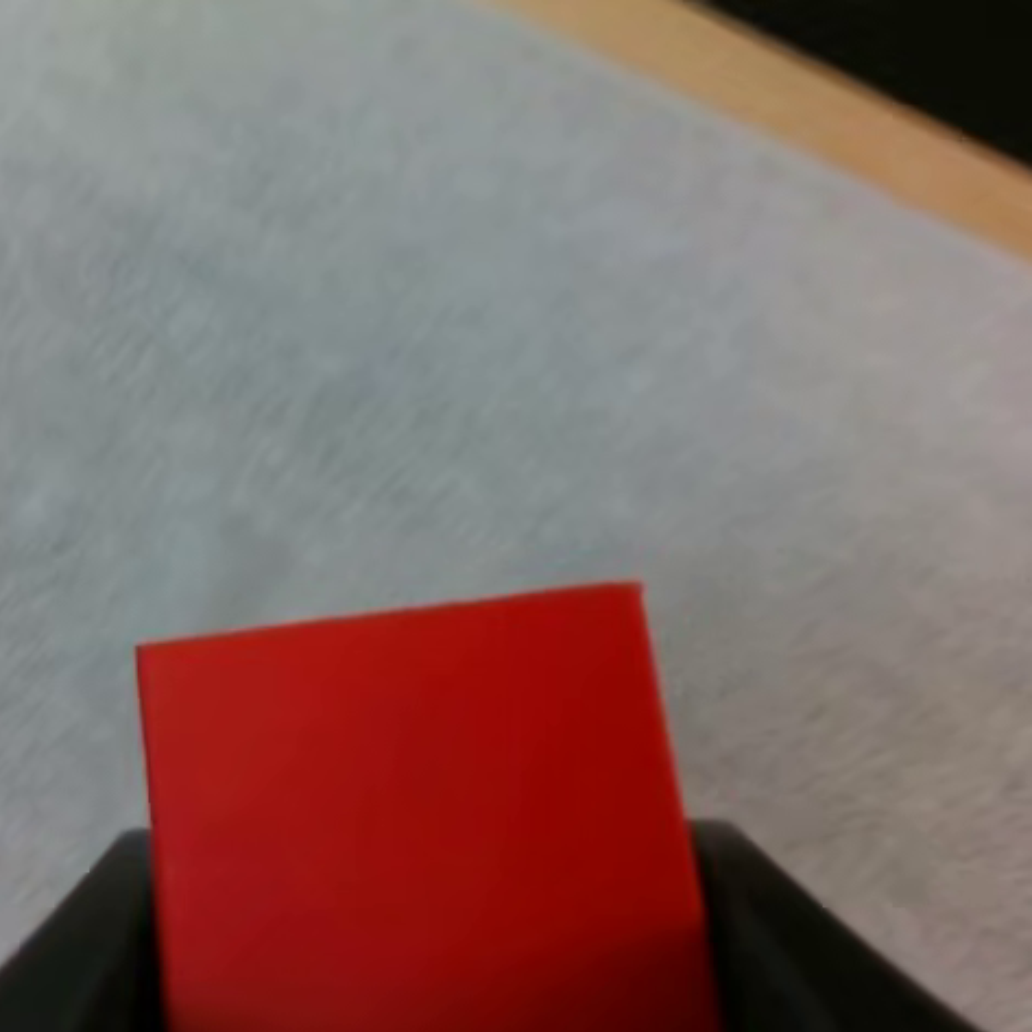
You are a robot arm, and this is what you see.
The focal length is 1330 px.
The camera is 0.330 metres above the table.
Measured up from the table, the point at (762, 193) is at 0.000 metres.
